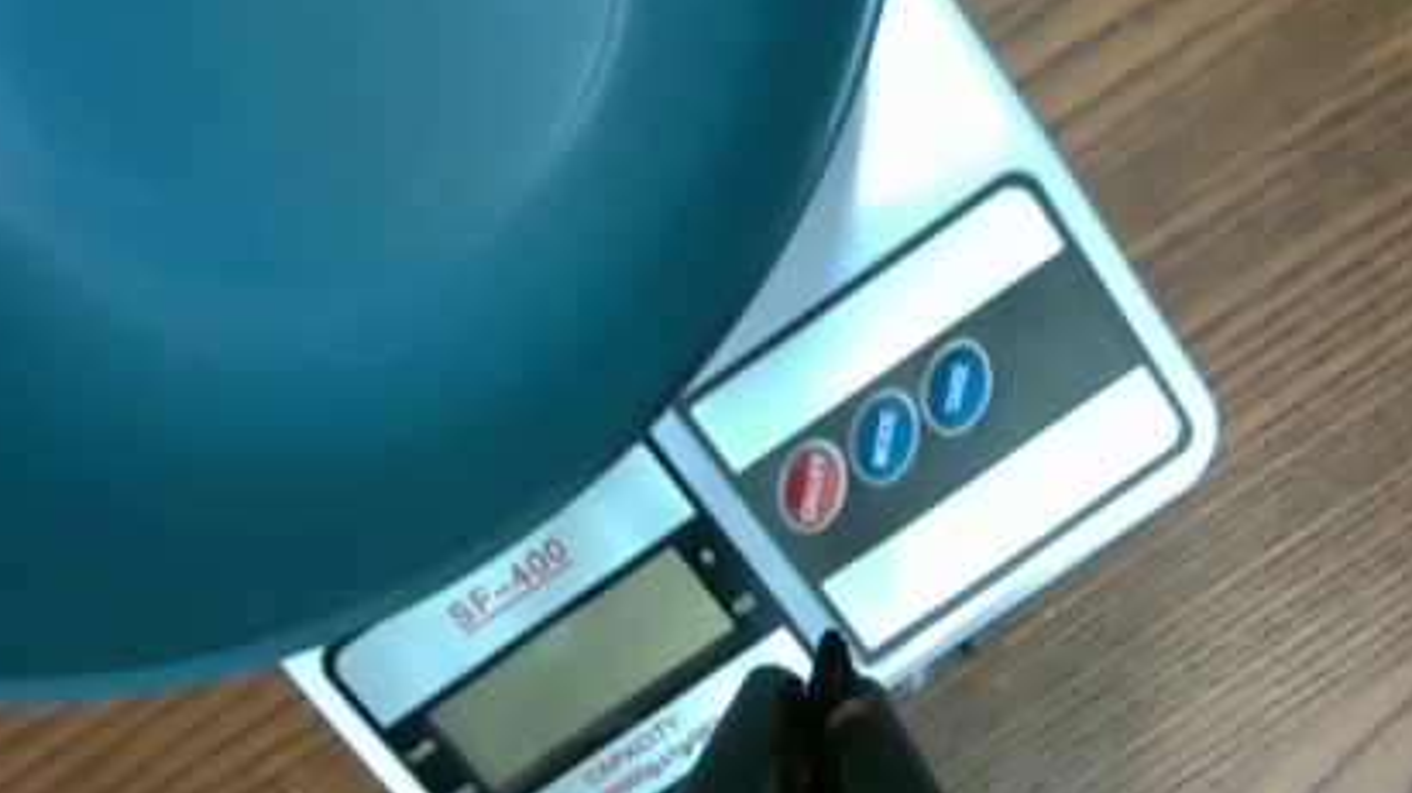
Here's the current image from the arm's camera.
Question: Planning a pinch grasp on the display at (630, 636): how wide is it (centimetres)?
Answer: About 2 centimetres.

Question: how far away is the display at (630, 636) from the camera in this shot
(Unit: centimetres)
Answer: About 19 centimetres.

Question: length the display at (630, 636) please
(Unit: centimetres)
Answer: About 5 centimetres.

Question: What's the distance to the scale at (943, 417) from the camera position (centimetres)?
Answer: About 18 centimetres.

